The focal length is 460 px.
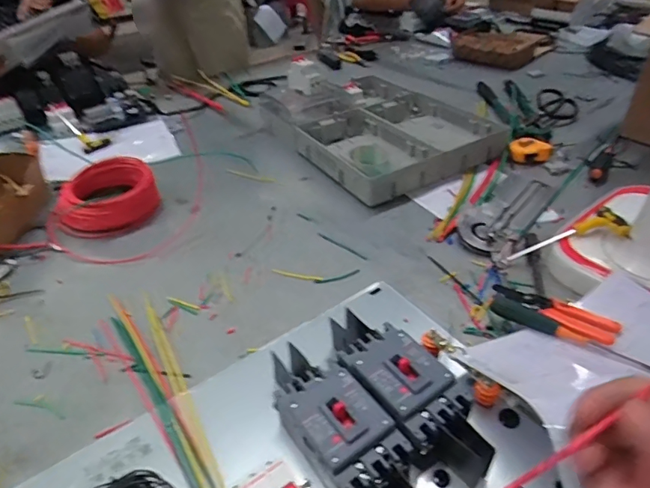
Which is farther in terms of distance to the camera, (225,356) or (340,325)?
(225,356)

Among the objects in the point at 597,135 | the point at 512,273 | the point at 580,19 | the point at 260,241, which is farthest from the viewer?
the point at 580,19

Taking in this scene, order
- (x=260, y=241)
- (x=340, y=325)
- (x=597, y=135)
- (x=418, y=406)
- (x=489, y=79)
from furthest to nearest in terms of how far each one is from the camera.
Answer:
(x=489, y=79) > (x=597, y=135) > (x=260, y=241) > (x=340, y=325) > (x=418, y=406)

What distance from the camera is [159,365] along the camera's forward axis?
0.590 m

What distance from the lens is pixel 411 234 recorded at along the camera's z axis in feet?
2.525

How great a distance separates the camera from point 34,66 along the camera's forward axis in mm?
1223

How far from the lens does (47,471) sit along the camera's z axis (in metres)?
0.484

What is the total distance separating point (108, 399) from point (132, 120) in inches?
33.56

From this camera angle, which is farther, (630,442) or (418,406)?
(418,406)

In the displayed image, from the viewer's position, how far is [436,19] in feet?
5.465

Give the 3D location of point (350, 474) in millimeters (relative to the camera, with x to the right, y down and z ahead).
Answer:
(23, 207, 410)

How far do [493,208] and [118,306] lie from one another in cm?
63.3

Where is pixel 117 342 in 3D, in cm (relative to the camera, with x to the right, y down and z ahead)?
(-28.6, 13.6, 62.8)

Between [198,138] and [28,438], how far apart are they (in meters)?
0.794

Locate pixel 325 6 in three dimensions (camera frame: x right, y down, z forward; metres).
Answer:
(0.002, -1.090, 2.090)

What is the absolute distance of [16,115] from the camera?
3.970ft

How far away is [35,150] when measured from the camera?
1.096 m

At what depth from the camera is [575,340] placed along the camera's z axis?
1.820 feet

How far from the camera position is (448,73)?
135.2cm

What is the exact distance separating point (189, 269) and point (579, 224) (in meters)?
0.602

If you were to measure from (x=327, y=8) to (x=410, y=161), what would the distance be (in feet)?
4.906

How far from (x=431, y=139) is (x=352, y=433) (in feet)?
2.659

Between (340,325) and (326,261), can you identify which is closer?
(340,325)
